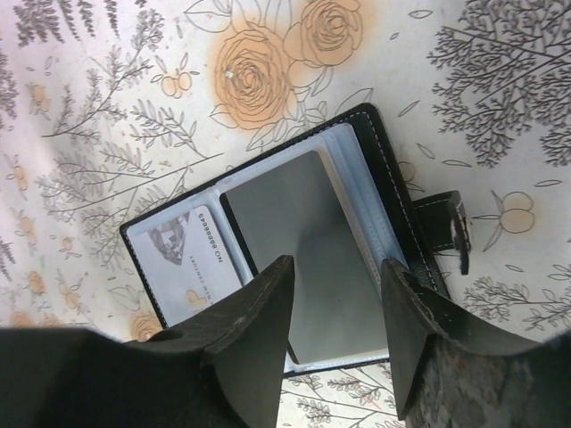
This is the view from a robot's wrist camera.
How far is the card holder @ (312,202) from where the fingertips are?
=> It measures 1.1 in.
